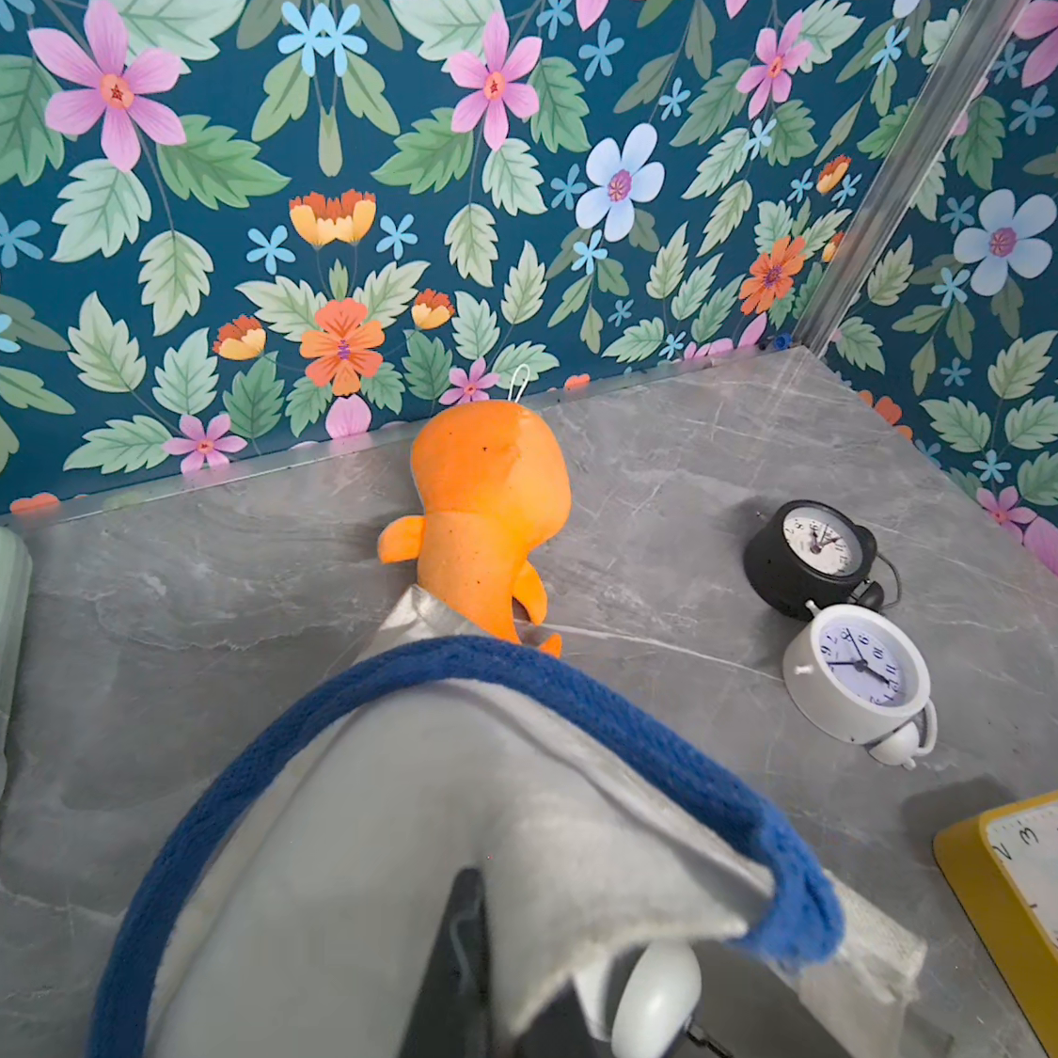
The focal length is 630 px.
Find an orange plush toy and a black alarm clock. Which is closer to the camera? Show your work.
Orange plush toy: at (492, 476), depth ≈ 43.4 cm
Black alarm clock: at (812, 554), depth ≈ 49.5 cm
Depths: 43.4 < 49.5
Closer: orange plush toy
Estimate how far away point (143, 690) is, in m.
0.403
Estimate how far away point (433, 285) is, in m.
0.513
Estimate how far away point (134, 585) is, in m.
0.448
